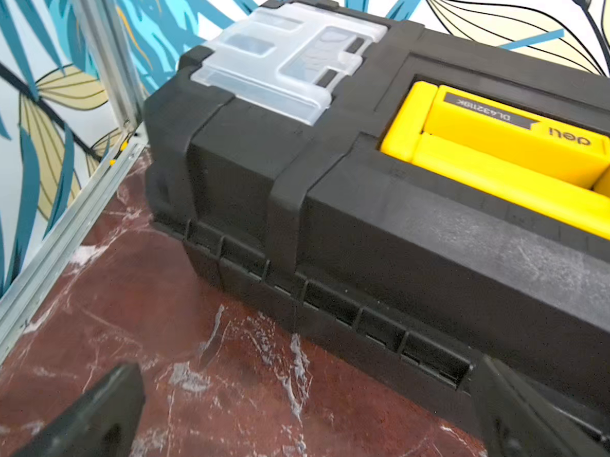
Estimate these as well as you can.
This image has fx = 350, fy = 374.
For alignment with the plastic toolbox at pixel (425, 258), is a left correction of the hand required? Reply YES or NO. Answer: NO
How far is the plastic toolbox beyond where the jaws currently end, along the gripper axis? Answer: 5.7 cm
